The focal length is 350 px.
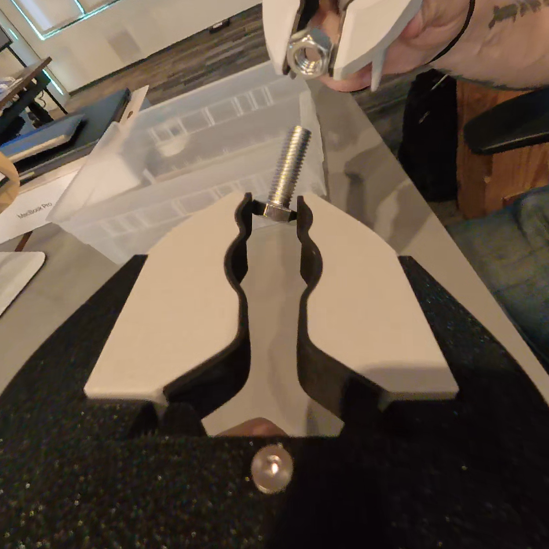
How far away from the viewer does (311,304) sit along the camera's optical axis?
8.1 centimetres

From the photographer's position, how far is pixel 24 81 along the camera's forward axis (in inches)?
90.49

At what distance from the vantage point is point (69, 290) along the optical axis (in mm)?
465

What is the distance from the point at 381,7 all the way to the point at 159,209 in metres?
0.301

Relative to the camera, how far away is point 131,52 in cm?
444.5

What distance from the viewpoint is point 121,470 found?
5.3 cm

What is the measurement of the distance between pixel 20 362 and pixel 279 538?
0.469 m

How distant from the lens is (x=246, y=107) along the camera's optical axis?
1.548ft

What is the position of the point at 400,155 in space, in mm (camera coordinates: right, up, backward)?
(486, 460, -1300)

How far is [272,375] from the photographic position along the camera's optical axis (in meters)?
0.292

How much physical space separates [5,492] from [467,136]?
511mm

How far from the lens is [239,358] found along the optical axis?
0.074 m

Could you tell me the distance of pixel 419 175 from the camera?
4.117 feet

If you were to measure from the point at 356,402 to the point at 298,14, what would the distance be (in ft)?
0.464

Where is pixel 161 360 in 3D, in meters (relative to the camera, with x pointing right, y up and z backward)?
(-0.021, -0.016, -0.071)

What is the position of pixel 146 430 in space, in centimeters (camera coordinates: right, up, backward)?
(-2.2, -2.6, -6.5)
